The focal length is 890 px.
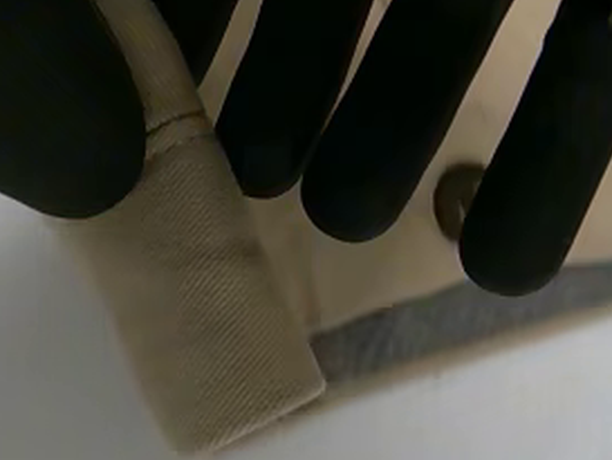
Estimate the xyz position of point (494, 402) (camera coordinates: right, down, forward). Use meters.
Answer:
(0.045, 0.041, 0.213)

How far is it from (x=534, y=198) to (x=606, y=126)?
1.3 centimetres

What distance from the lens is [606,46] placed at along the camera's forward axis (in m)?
0.118

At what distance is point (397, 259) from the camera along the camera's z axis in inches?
8.33

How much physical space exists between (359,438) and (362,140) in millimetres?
88

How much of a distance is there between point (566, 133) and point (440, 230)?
0.327ft

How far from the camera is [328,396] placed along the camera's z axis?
19.5 centimetres

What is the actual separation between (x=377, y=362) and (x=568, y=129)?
95mm

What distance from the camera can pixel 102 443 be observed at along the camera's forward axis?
0.171 metres

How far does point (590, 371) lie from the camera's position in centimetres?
22.8

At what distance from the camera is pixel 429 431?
203mm

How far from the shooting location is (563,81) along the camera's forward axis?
0.120 meters

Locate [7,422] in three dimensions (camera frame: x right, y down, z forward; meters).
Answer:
(-0.057, 0.037, 0.165)

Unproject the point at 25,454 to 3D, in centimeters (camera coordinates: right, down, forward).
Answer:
(-5.4, 4.3, 16.4)

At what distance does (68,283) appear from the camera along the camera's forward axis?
176 mm

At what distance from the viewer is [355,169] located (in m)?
0.130
